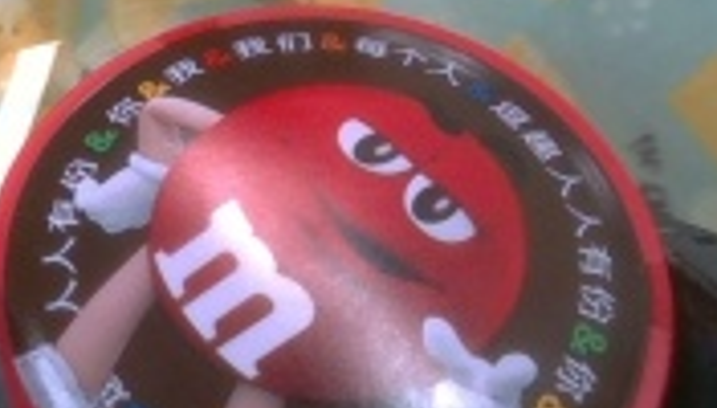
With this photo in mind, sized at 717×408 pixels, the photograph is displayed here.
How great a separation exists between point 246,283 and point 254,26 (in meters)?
0.032

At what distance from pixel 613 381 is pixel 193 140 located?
0.044 metres

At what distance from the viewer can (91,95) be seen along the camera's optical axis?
0.090m

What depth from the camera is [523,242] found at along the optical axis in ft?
0.284

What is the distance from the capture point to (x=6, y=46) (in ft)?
0.522

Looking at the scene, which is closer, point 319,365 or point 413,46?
point 319,365

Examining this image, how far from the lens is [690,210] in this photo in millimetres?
106

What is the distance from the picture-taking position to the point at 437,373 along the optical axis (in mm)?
78

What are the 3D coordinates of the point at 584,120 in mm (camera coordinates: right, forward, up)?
(24, 100, 9)

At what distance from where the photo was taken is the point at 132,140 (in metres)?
0.087

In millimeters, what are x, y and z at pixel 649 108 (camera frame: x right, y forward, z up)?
(35, 115, 12)

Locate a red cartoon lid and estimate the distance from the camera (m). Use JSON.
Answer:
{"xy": [323, 308], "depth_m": 0.079}

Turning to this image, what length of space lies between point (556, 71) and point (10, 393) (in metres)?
0.088

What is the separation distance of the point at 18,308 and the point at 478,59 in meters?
0.054

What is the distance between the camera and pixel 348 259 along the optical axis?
82 mm

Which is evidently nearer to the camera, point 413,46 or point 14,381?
point 14,381

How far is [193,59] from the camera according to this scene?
9.3 centimetres
